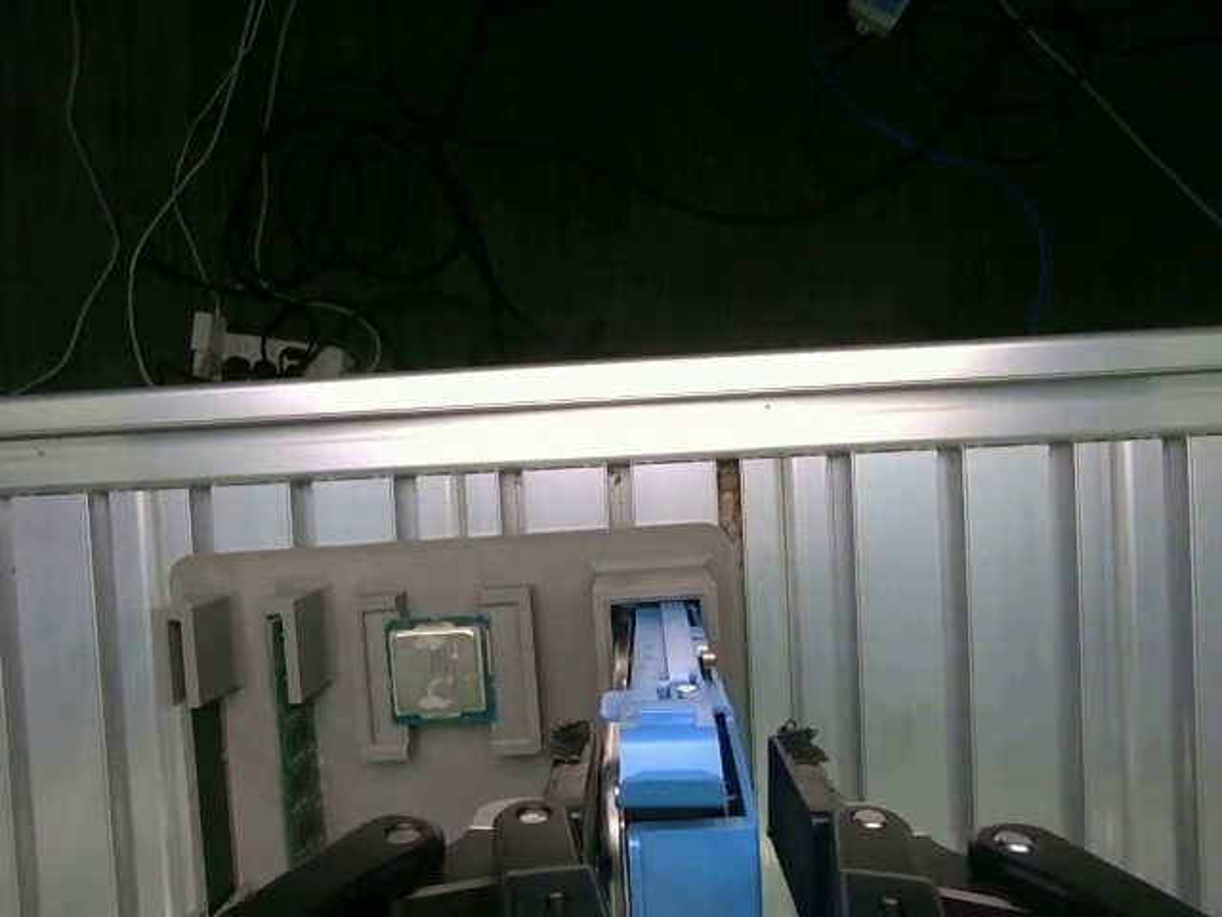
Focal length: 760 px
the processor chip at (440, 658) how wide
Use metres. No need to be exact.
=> 0.03 metres.
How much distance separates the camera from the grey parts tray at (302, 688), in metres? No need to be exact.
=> 0.25 metres.
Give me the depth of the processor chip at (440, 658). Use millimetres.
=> 260 millimetres.
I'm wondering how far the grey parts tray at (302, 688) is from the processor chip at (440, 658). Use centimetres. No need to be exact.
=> 5 centimetres.
